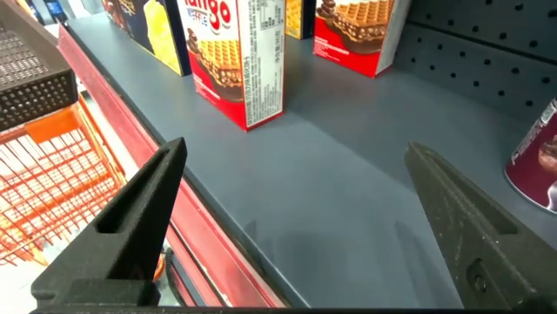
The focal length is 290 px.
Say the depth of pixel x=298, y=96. About 31.2 cm
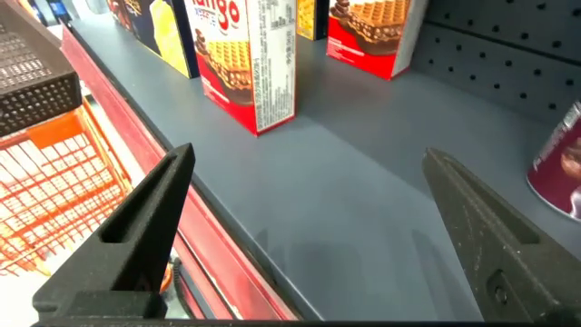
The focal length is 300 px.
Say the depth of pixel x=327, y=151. About 25.9 cm
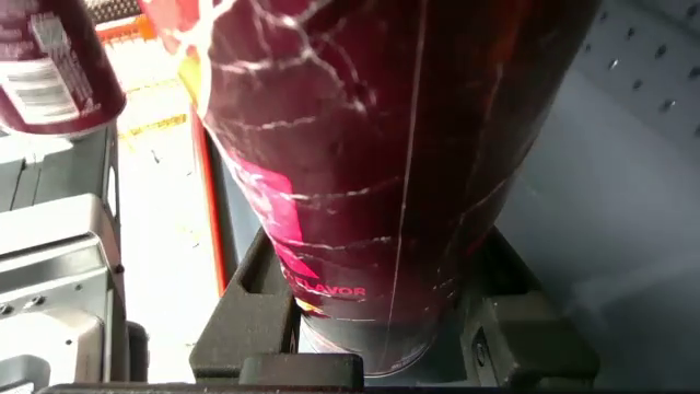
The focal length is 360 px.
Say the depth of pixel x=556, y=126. About 25.8 cm
